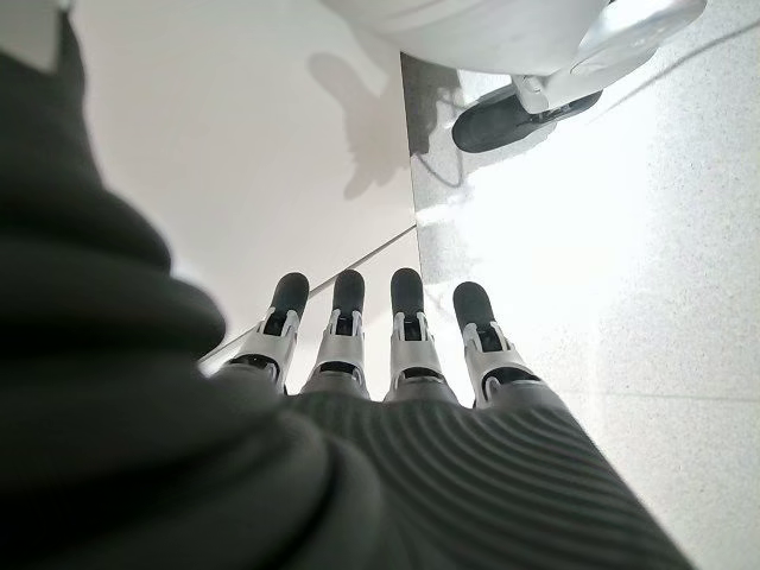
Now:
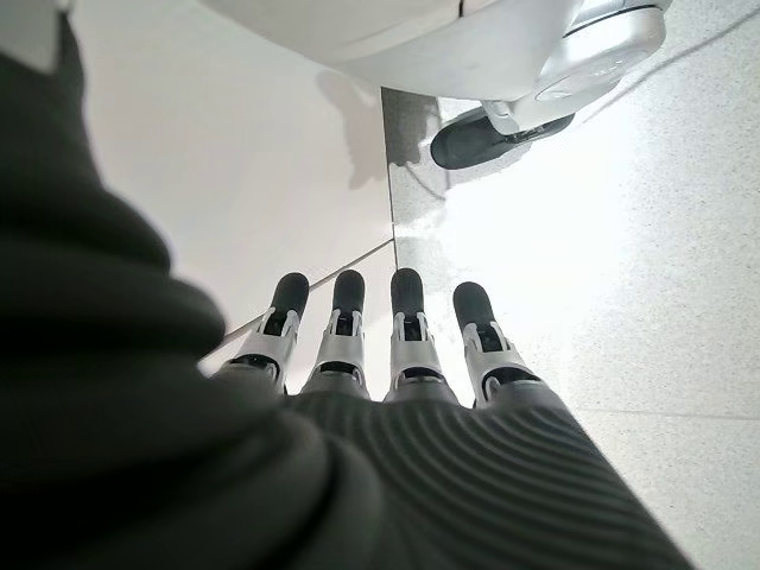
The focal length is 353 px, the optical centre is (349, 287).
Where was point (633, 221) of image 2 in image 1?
[664, 200]
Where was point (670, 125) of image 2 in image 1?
[701, 100]
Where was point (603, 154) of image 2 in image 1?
[632, 132]
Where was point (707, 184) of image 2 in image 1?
[740, 161]
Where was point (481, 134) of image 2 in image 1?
[505, 115]
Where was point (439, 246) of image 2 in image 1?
[461, 231]
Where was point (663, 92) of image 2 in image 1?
[693, 65]
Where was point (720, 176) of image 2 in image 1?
[753, 152]
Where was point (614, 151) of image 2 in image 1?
[644, 128]
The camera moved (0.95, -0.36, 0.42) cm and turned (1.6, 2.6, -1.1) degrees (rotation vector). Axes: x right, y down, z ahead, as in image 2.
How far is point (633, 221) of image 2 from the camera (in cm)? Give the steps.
Match in image 1: (664, 200)
Lens distortion: small
With the camera's turn undone = (664, 200) rotated by (-1.6, -2.6, 1.1) degrees = (636, 219)
Disparity in x = 636 - 633 = 3 px, too small to triangulate
Depth ≈ 47.7 cm
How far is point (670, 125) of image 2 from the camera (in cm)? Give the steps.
Match in image 1: (701, 100)
Lens distortion: too large to triangulate
Depth ≈ 43.8 cm
